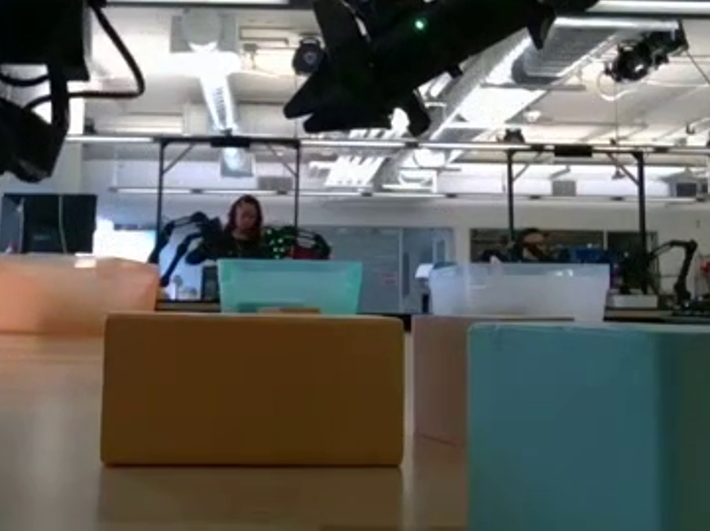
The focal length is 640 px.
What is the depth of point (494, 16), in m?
0.489
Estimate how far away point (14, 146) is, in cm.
36.0
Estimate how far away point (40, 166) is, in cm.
43.7
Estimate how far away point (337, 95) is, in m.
0.526
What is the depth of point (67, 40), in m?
0.415
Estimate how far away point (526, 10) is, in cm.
48.2
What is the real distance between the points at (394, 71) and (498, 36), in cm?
8.3
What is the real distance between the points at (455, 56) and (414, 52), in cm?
3.3
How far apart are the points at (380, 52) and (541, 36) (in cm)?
12.2
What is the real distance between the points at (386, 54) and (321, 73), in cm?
5.8
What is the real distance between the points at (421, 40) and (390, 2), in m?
0.050
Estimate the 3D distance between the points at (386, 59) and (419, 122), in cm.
9.1
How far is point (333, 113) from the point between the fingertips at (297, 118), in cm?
3.3
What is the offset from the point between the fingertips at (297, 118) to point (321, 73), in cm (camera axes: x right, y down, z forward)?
1.8, -3.1, -4.2
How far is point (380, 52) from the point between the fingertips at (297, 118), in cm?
10.1
